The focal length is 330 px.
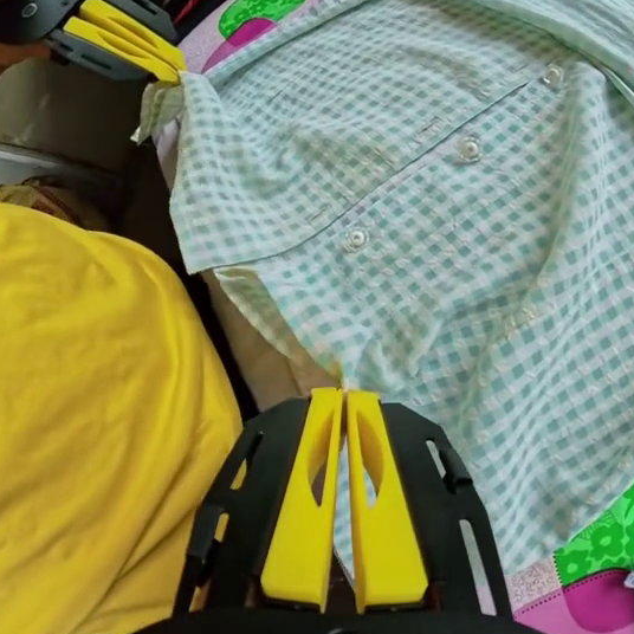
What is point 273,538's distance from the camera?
0.196 ft

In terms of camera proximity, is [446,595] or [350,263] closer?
[446,595]

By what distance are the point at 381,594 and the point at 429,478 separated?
1.33 inches

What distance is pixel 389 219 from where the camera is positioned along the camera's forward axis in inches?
9.68

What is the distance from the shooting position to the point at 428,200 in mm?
233

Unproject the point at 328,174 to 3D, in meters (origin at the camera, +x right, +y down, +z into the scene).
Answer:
(0.009, -0.124, 0.280)

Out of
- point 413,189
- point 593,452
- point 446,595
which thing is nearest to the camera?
point 446,595

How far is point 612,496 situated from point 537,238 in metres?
0.177

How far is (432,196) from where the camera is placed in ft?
0.760

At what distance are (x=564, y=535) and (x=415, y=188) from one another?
0.878ft

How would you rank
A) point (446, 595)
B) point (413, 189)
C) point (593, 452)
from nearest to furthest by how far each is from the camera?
point (446, 595), point (593, 452), point (413, 189)

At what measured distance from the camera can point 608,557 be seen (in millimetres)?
138

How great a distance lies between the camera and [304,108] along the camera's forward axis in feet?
1.002

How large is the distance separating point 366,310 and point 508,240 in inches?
4.41

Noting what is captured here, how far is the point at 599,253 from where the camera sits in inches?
6.66

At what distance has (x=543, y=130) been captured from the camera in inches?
7.60

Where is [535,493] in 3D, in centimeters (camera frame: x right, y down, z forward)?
(14.3, 10.8, 16.3)

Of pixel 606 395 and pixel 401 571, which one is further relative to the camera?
pixel 606 395

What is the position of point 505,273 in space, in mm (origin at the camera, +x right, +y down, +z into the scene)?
(123, -33, 199)

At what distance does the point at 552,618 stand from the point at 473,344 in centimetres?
23.2

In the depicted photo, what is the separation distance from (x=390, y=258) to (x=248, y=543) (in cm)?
21.6

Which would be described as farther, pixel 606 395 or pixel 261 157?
pixel 261 157

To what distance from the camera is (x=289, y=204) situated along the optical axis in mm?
297
